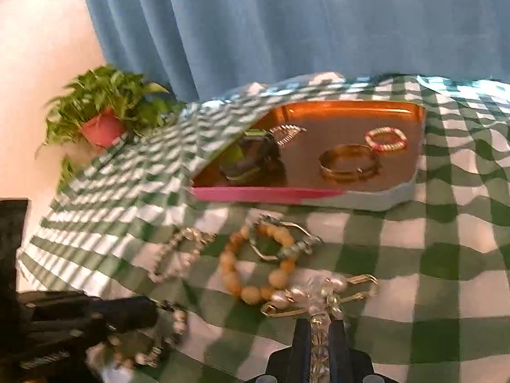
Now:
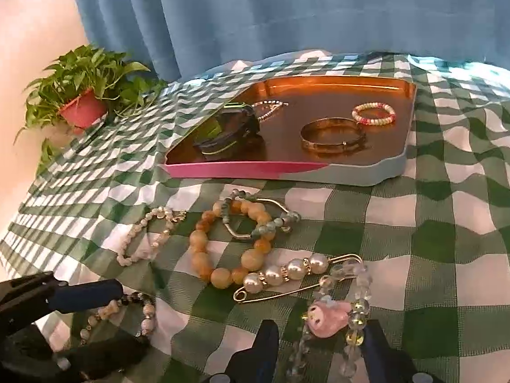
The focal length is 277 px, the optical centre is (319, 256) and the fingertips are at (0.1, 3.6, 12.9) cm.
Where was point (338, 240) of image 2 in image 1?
[355, 262]
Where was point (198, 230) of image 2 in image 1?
[227, 251]
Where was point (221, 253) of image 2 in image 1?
[249, 273]
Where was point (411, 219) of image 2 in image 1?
[420, 241]
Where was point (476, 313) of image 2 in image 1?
[475, 324]
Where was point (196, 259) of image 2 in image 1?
[226, 277]
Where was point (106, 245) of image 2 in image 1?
[136, 262]
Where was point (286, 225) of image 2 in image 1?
[308, 248]
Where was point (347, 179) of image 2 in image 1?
[363, 205]
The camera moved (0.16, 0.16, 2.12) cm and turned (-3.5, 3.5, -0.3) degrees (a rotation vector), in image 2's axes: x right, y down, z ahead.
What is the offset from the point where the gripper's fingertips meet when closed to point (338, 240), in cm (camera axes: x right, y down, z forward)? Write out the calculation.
Same point in image 1: (355, 262)
Lens distortion: small
Without the rotation = (355, 262) rotated by (3.5, -3.5, 0.3) degrees = (338, 245)
Parallax in y = 245 − 240 = 5 px, too small to triangulate
Depth ≈ 16.4 cm
Right of the camera = (x − centre x) × depth / focal length = (338 − 319) × 16.4 / 277 = 1.1 cm
Down from the camera = (y − centre y) × depth / focal length = (240 − 256) × 16.4 / 277 = -0.9 cm
From the fingertips = (right, down, depth) − fingertips = (1.1, -0.9, 16.4) − (0.1, 3.6, 12.9) = (1.0, -4.5, 3.5) cm
Between the fingers? no
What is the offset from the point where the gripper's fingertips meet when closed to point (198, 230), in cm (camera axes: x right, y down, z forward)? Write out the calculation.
Same point in image 1: (227, 251)
Lens distortion: too large to triangulate
Depth ≈ 17.9 cm
Right of the camera ≈ -8.5 cm
Down from the camera ≈ -1.8 cm
From the fingertips = (right, down, depth) − fingertips = (-8.5, -1.8, 17.9) − (0.1, 3.6, 12.9) = (-8.6, -5.4, 5.0) cm
Between the fingers? no
